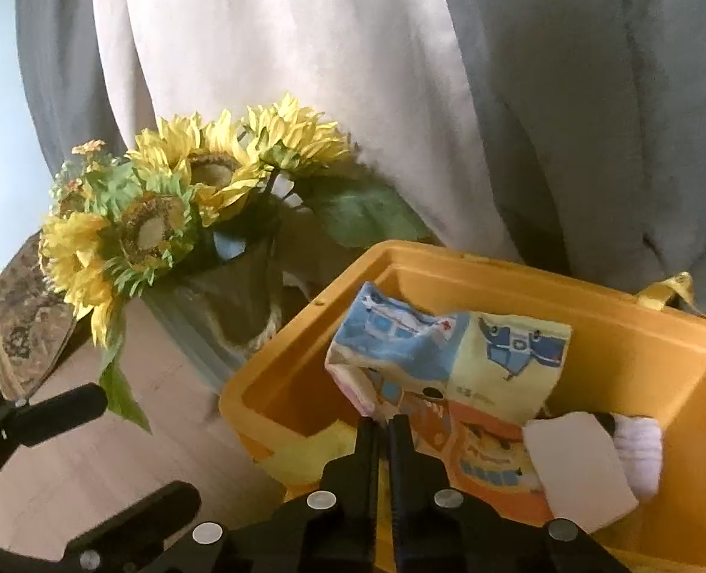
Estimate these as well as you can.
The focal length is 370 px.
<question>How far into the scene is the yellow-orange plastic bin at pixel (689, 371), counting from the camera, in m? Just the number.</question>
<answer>0.174</answer>
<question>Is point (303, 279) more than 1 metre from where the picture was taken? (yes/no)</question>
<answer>No</answer>
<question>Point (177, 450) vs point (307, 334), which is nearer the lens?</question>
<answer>point (307, 334)</answer>
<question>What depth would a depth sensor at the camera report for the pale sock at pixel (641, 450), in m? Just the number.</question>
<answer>0.180</answer>
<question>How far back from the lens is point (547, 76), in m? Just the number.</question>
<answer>0.185</answer>
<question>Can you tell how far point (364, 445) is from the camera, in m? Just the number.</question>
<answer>0.099</answer>
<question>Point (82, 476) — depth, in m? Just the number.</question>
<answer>0.277</answer>
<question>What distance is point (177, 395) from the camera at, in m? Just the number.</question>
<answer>0.367</answer>
